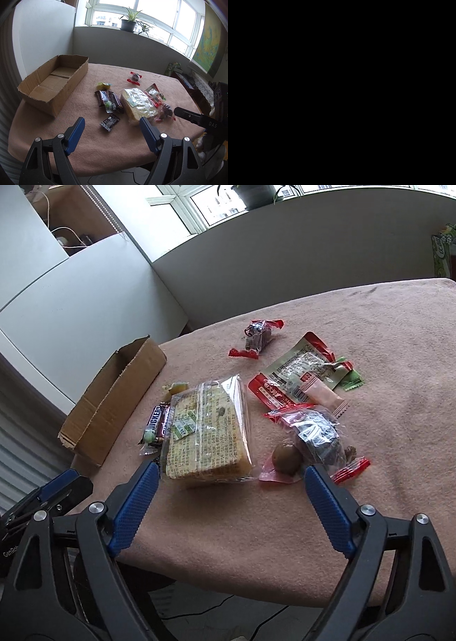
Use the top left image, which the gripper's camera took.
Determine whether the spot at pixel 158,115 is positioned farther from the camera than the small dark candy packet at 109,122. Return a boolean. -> True
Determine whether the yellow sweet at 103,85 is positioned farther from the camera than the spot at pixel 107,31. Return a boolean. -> False
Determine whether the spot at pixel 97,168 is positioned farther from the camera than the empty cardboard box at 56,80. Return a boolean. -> False
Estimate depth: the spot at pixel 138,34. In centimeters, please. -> 67.2
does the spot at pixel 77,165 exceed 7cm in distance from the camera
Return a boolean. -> True
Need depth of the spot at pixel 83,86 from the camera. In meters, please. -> 0.288
